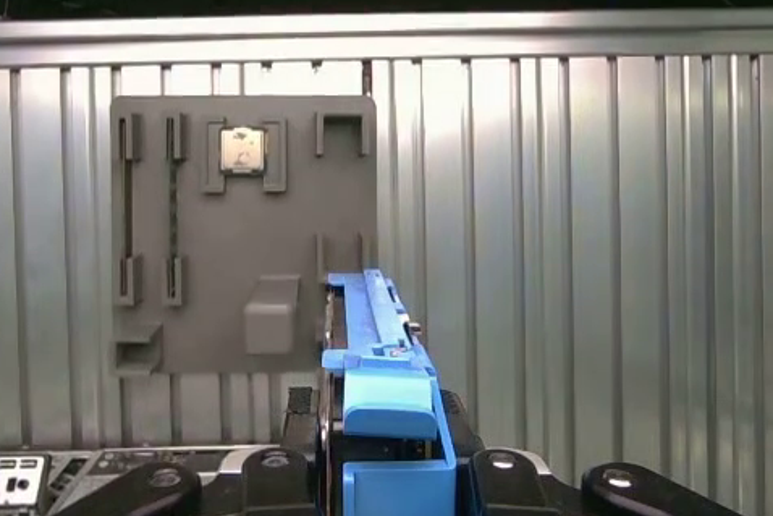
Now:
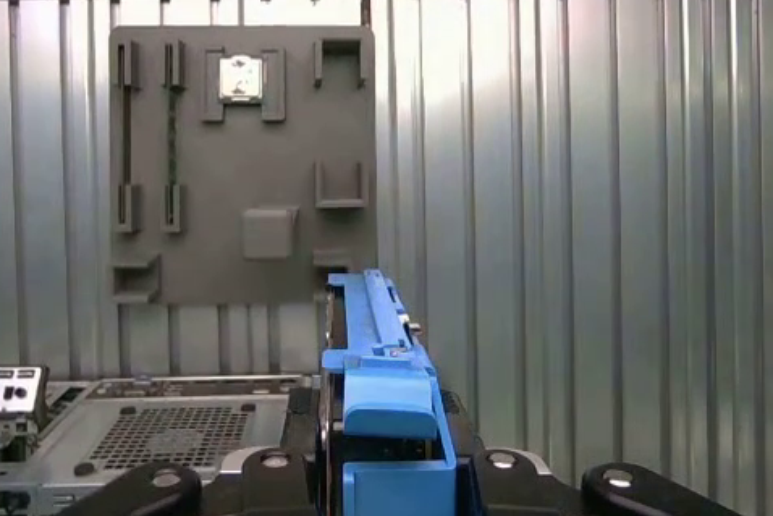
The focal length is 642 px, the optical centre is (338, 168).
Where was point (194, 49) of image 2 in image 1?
[196, 120]
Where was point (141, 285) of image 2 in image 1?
[143, 357]
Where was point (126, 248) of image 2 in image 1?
[128, 320]
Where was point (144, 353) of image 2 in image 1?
[146, 422]
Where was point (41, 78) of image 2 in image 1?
[42, 147]
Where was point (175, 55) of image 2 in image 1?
[176, 128]
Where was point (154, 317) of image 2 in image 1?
[156, 386]
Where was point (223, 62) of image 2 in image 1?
[225, 133]
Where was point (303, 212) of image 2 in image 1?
[304, 283]
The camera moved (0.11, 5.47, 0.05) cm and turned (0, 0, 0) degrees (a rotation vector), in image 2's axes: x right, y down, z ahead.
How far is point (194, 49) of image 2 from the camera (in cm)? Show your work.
Same point in image 1: (196, 120)
Lens distortion: small
Without the rotation = (196, 120) rotated by (0, 0, 0) degrees = (196, 120)
Disparity in y = 120 - 49 = 71 px
Pixels from centre = 120 - 168 = -48 px
Depth = (focal length * move down - pixels from centre * move ahead) / disparity = (642 * 5.47 - (-48) * 0.05) / 71 = (3511.74 - (-2.4)) / 71 = 3514.14 / 71 = 49.5 cm
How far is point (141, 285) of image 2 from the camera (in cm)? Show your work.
Same point in image 1: (143, 357)
Lens distortion: small
Without the rotation = (143, 357) rotated by (0, 0, 0) degrees = (143, 357)
Disparity in y = 357 - 285 = 72 px
Pixels from centre = 357 - 168 = 189 px
Depth = (focal length * move down - pixels from centre * move ahead) / disparity = (642 * 5.47 - 189 * 0.05) / 72 = (3511.74 - 9.45) / 72 = 3502.29 / 72 = 48.6 cm
